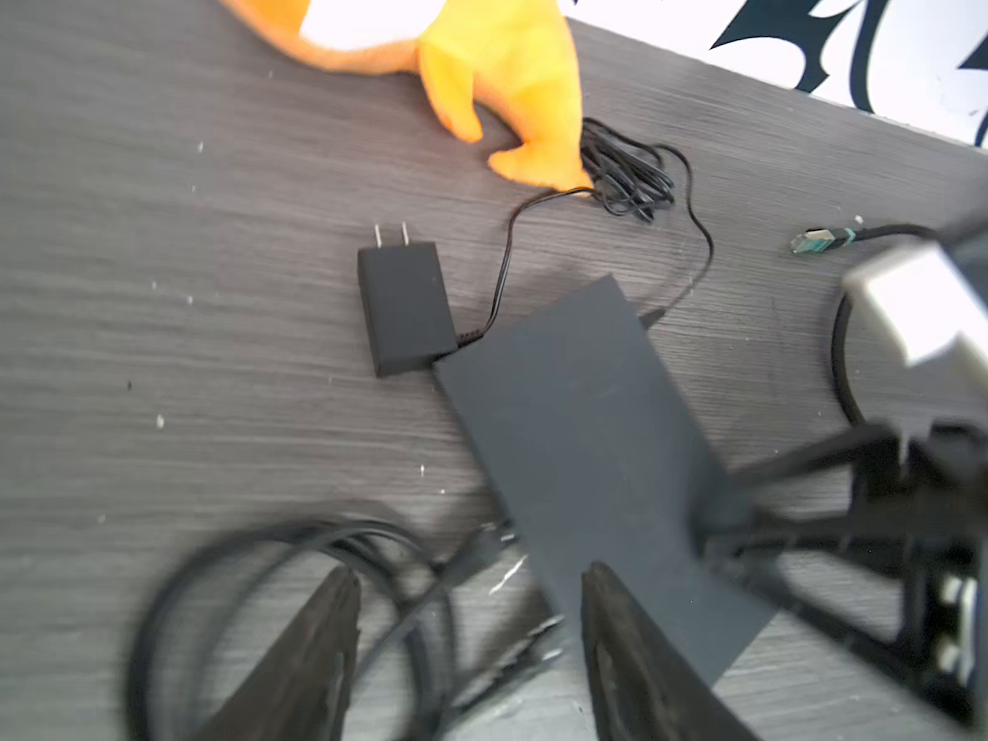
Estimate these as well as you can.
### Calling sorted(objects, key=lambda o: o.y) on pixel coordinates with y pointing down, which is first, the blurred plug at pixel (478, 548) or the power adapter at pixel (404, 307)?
the power adapter

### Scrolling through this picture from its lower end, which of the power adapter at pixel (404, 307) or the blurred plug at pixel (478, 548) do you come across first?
the blurred plug

